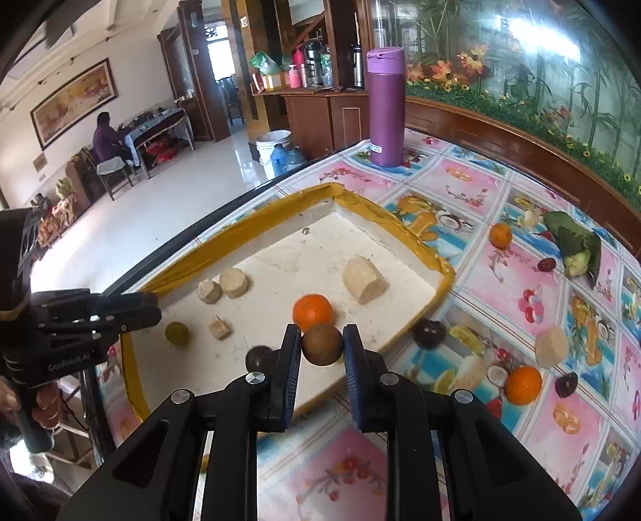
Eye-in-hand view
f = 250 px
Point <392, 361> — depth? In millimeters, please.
I'd say 187 mm.
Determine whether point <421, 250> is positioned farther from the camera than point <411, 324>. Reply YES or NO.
YES
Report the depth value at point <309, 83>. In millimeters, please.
Around 1343 mm.
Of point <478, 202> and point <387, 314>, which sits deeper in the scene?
Farther: point <478, 202>
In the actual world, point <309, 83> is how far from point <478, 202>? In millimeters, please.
~1580 mm
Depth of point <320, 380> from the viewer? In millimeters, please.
That's 182 mm.
